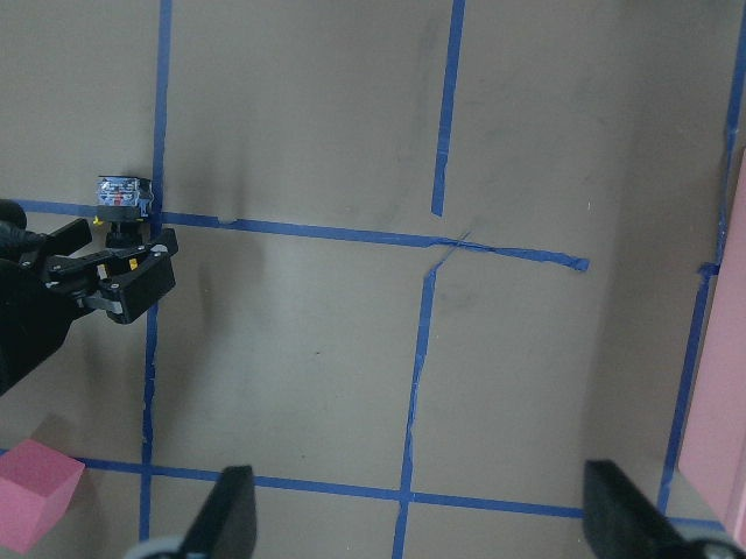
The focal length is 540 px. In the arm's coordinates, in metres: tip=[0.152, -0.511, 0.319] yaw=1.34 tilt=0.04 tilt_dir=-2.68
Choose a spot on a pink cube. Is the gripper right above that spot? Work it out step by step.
Pink cube: pixel (40, 478)
Where the gripper would land: (400, 319)
Error right in the picture ≈ -0.317 m
Error up in the picture ≈ -0.130 m
Picture right, in the arm's axes = (cos(yaw), sin(yaw)) = (cos(1.34), sin(1.34)) = (0.229, 0.973)
Picture up, in the arm's axes = (-sin(yaw), cos(yaw)) = (-0.973, 0.229)
Move = error right · picture right + error up · picture up = -0.317 · (0.229, 0.973) + (-0.130) · (-0.973, 0.229) = (0.054, -0.338) m
Target = tip + move = (0.152, -0.511) + (0.054, -0.338) = (0.206, -0.849) m
Distance to move = √(0.054² + (-0.338)²) = 0.342 m
Lined up (within 0.02 m)? 0.342 ≥ 0.02, so no
